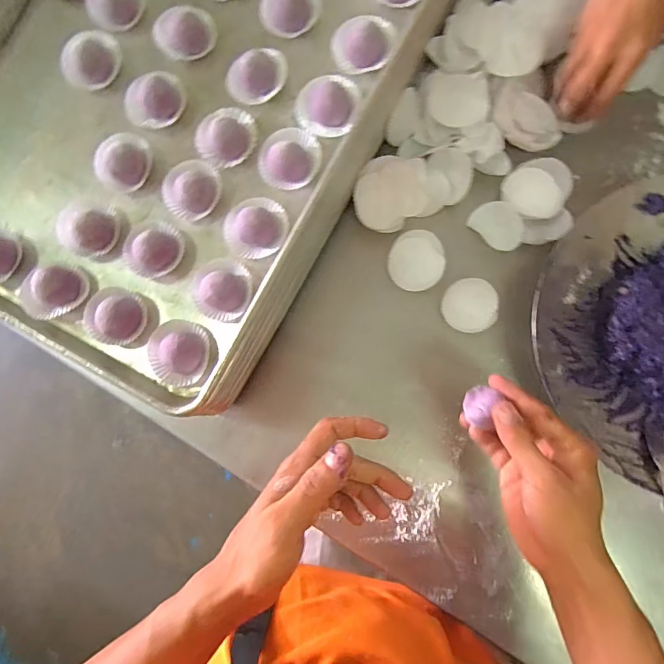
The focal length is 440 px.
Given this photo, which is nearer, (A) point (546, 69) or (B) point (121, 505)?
(A) point (546, 69)

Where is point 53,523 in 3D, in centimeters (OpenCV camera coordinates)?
(-86.0, 58.9, 134.9)

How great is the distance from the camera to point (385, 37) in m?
0.427

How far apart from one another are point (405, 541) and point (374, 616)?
82mm

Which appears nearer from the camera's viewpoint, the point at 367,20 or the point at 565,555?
the point at 565,555

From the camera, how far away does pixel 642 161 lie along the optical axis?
0.502 m

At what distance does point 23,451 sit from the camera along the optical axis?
1.387 meters

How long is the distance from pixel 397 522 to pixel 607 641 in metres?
0.221

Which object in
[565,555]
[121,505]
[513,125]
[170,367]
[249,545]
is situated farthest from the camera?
[121,505]

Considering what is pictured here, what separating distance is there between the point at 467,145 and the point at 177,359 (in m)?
0.389

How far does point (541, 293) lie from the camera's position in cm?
43.4

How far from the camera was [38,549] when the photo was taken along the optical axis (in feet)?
4.402

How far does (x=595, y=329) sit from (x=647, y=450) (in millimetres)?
127

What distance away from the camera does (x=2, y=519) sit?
53.27 inches

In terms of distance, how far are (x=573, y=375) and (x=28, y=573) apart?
63.99 inches

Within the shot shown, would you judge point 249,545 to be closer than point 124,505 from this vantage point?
Yes

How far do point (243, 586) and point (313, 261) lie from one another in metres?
0.327

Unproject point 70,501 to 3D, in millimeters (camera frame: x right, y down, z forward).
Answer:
(-813, 525, 1359)

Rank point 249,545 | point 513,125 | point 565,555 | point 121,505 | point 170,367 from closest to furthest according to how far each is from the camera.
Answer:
point 249,545 → point 565,555 → point 170,367 → point 513,125 → point 121,505

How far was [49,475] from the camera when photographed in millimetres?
1353

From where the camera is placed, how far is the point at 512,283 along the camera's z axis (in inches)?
19.00

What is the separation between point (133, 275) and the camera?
43.1cm

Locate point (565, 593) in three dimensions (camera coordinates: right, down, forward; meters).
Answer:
(0.162, 0.181, 0.303)
